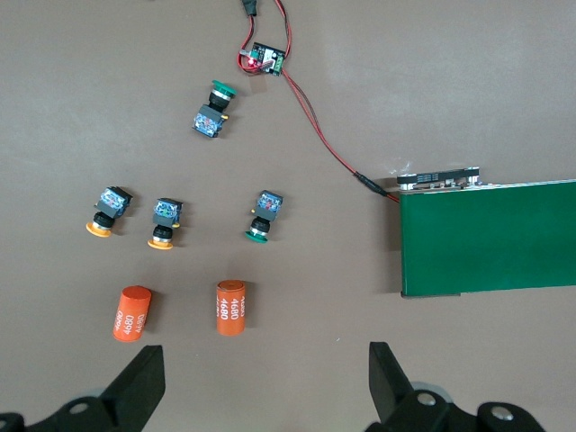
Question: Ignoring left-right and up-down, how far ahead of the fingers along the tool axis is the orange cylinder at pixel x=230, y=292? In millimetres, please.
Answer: 378 millimetres.

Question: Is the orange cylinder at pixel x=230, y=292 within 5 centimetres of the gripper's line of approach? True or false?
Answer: False.

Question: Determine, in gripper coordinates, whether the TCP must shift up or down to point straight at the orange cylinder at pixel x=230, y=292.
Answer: Down.

